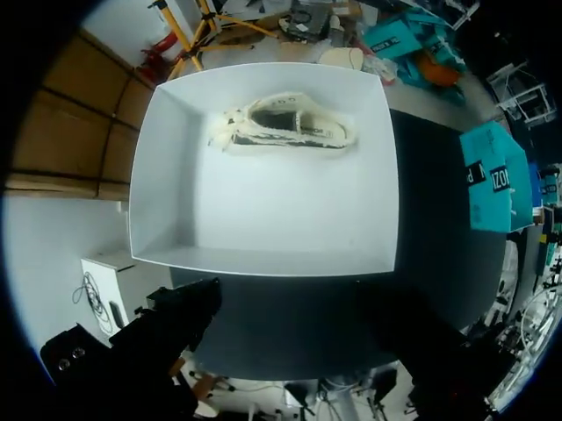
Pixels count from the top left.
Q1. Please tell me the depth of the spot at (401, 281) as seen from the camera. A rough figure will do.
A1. 35 centimetres

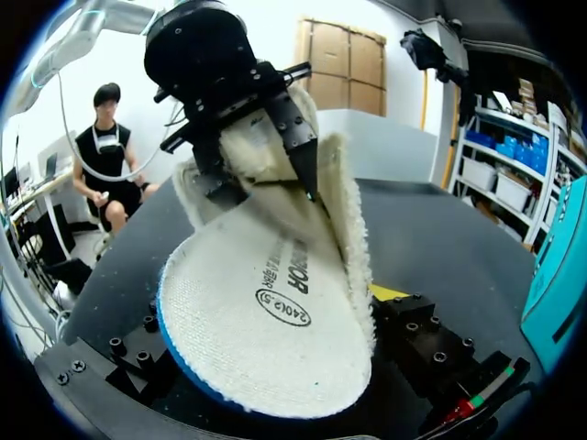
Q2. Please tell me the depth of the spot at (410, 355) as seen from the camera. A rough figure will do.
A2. 5 centimetres

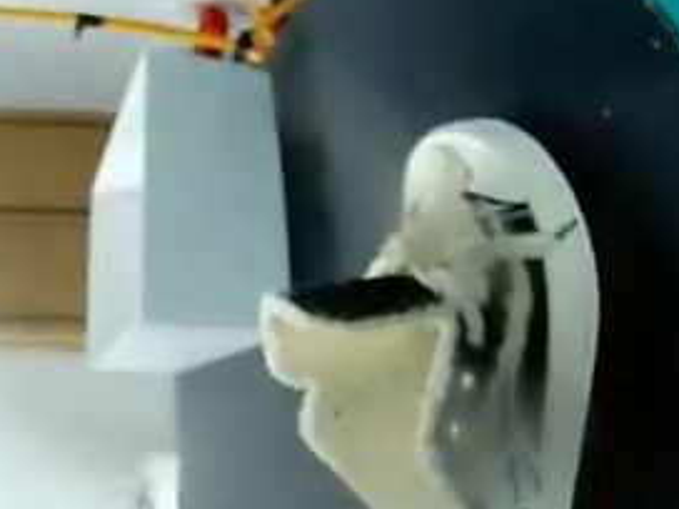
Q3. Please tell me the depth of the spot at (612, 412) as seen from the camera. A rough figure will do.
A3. 21 centimetres

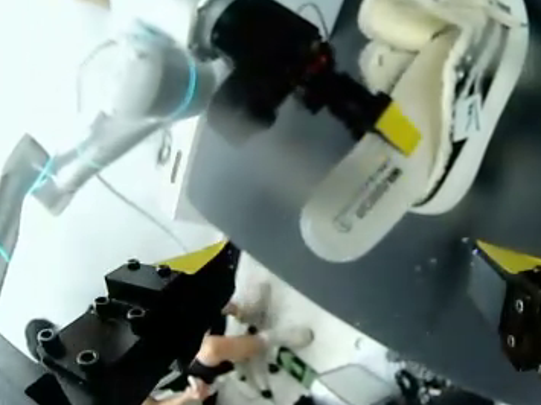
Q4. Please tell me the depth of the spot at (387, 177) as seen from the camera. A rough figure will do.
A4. 23 centimetres

